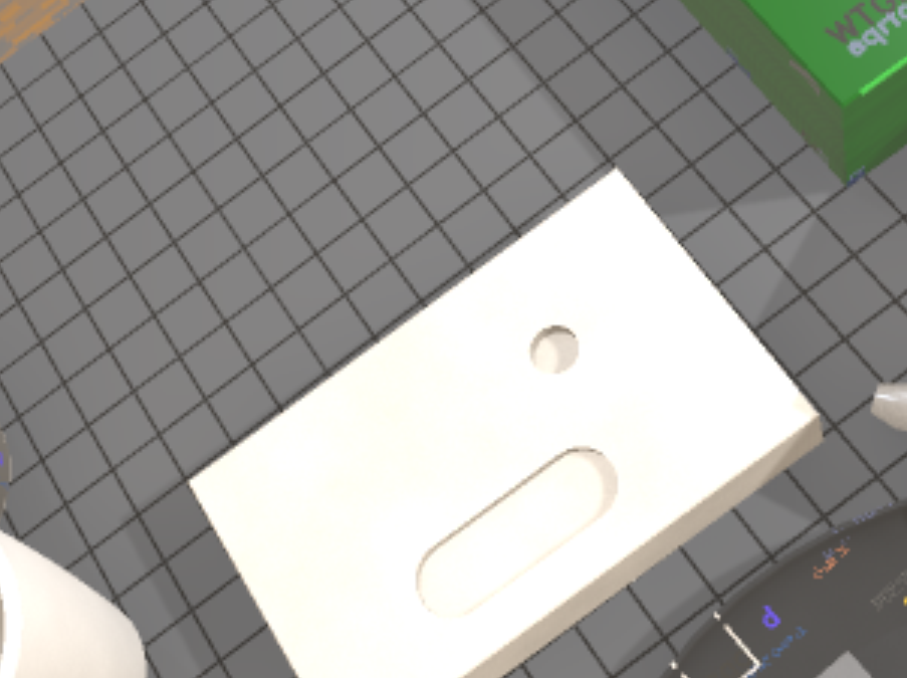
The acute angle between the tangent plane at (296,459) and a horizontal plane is 0 degrees.
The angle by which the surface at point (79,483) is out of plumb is 90 degrees.
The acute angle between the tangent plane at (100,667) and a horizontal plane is 81 degrees.
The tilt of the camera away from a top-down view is 26 degrees.
